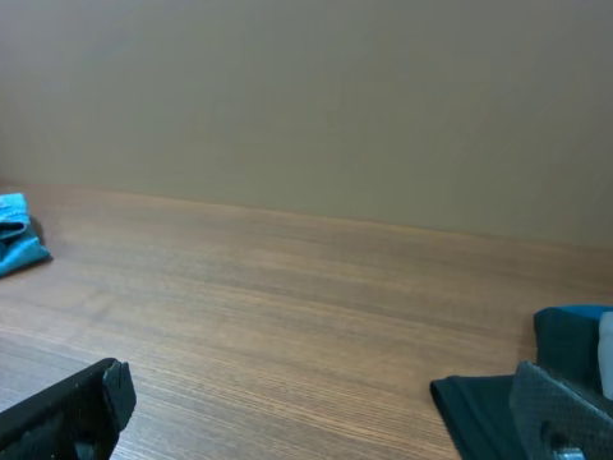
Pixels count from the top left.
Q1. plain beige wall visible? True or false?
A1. True

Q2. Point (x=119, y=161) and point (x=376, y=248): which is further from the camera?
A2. Point (x=119, y=161)

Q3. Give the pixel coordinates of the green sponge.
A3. Not in frame

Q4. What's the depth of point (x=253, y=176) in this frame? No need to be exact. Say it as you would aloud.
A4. Sixty-eight centimetres

